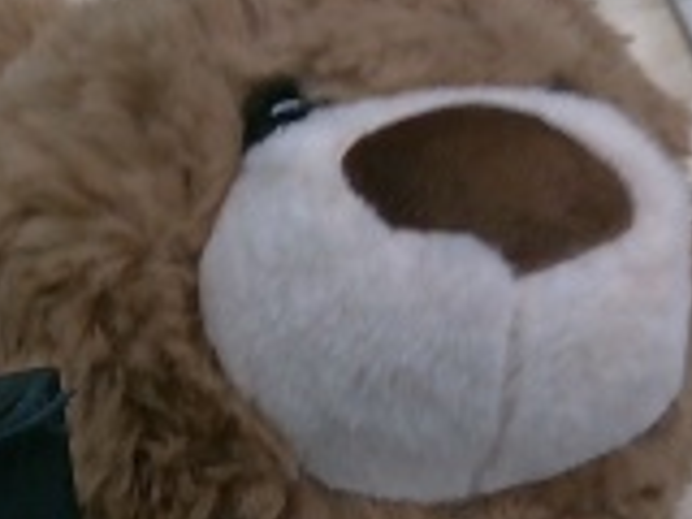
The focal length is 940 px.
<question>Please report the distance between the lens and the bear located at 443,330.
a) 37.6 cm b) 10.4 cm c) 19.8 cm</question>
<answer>b</answer>
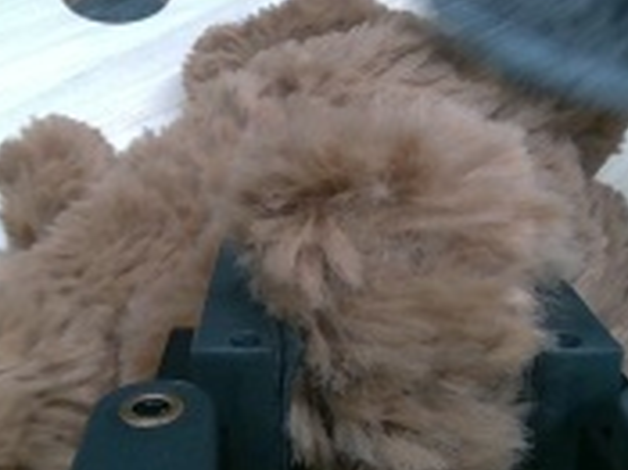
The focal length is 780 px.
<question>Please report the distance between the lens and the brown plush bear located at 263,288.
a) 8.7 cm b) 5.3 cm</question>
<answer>a</answer>
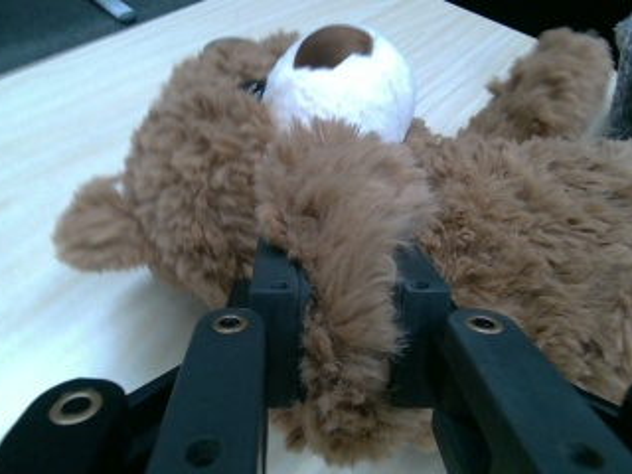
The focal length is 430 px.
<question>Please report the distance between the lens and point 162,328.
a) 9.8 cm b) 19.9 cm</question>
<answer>b</answer>
